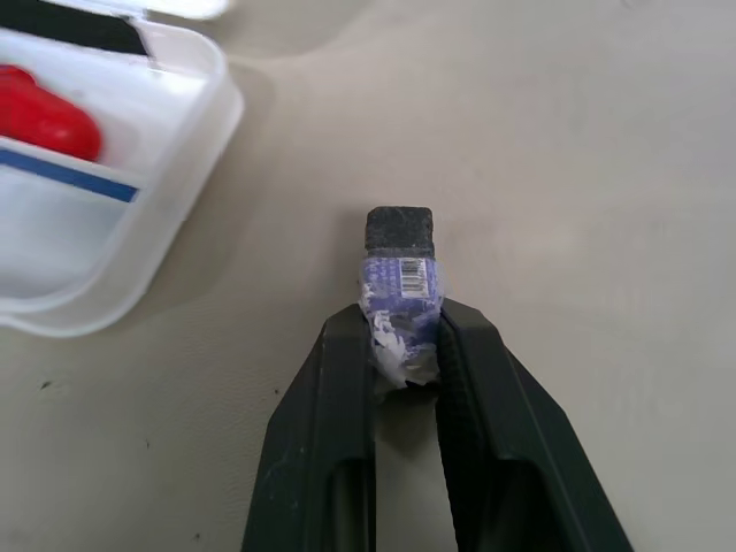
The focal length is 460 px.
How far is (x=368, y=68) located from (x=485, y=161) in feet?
0.174

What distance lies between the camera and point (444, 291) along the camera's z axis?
0.372 feet

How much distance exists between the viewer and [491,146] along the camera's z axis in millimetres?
134

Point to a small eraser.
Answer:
[399, 277]

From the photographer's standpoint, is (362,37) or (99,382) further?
(362,37)

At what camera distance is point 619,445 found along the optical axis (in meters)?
0.095

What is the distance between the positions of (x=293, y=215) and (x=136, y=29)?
0.260 feet

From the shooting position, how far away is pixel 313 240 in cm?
11.9

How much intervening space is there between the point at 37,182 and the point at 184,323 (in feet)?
0.215

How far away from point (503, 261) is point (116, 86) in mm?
130

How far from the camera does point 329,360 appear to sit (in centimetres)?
7.0

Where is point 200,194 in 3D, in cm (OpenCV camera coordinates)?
(-4.5, -2.3, 12.6)

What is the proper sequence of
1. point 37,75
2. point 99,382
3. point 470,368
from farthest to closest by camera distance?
point 37,75
point 99,382
point 470,368

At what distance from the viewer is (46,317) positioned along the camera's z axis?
104 millimetres

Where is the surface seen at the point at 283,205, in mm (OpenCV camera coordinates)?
(-21, -19, 125)

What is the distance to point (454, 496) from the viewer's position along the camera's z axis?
73 millimetres

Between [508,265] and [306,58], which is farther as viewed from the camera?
[306,58]

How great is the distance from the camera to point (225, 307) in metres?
0.110
